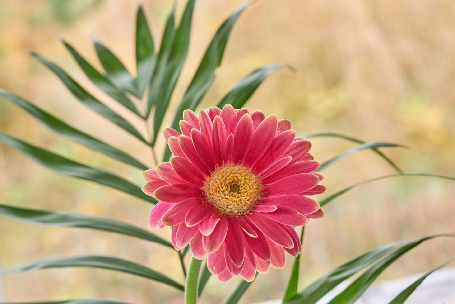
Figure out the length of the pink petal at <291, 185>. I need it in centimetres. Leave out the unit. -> 2.7
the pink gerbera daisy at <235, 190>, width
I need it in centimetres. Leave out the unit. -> 8.4
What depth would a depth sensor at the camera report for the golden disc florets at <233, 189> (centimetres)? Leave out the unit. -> 23.6
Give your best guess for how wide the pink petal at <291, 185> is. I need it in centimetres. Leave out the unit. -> 0.8
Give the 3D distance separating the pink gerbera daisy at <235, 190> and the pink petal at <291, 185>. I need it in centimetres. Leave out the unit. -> 2.7
